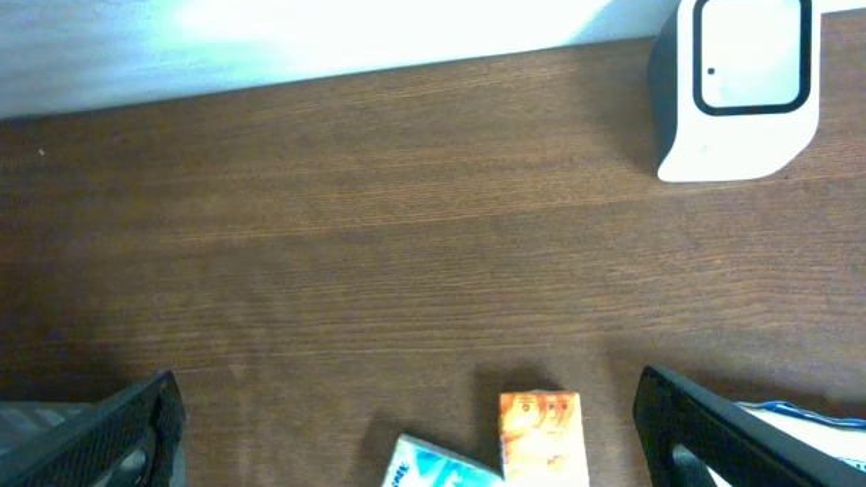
| the orange box near column 541, row 433 forward distance from tips along the tool axis | 14.3 centimetres. |
| L/R of the orange box near column 541, row 433 w.r.t. gripper | Right. |
| required lateral move for the scanner near column 737, row 80 | Right. |
| forward distance from fingertips along the tool axis to the scanner near column 737, row 80 | 25.5 centimetres. |
| Vertical direction from the gripper's centerline to the orange box near column 541, row 433 in wrist view | Down. |
